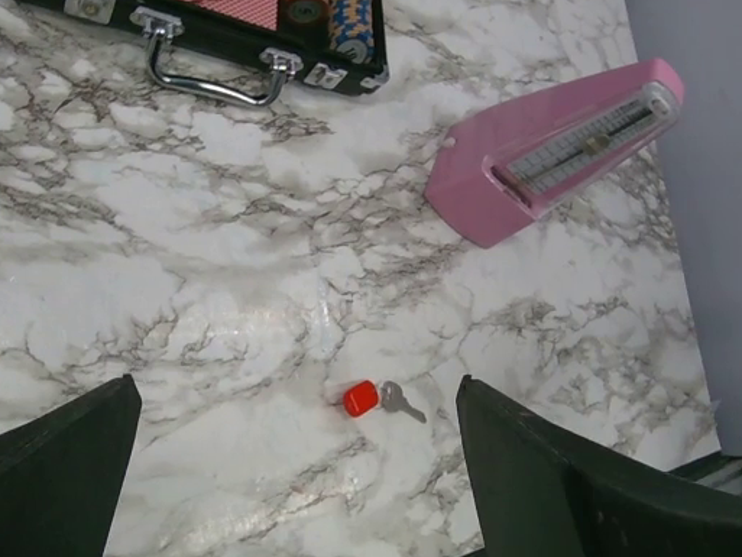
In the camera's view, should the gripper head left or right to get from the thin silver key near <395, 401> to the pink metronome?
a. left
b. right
b
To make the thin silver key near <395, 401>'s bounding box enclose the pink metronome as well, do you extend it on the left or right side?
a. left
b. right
b
